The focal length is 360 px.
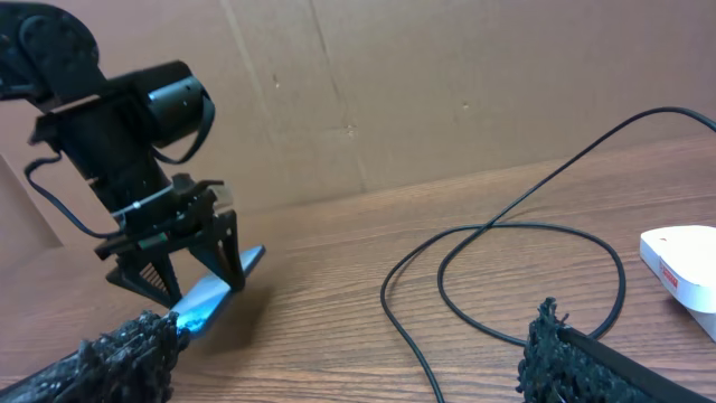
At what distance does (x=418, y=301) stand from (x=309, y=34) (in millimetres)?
436

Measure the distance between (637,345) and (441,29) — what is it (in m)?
0.45

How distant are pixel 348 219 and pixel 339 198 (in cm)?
9.6

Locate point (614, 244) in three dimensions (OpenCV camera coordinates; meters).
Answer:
(0.263, 0.045, 0.364)

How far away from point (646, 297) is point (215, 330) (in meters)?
0.43

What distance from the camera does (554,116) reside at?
54.3 centimetres

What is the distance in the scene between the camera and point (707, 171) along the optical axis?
42.5 cm

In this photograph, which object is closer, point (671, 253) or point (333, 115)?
point (671, 253)

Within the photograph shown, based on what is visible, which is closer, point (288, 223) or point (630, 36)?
point (630, 36)

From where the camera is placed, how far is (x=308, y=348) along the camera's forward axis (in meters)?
0.36

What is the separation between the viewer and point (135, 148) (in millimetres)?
313

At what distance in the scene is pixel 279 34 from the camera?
578mm

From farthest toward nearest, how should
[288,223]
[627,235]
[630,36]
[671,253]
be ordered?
1. [288,223]
2. [630,36]
3. [627,235]
4. [671,253]

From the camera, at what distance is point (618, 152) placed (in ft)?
1.73

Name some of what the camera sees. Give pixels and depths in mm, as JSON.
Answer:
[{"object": "cardboard wall", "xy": [449, 77], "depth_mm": 552}]

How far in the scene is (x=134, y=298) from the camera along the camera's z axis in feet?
1.83

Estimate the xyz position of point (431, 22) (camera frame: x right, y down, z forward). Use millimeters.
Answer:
(111, -257, 525)

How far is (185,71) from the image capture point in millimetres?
345
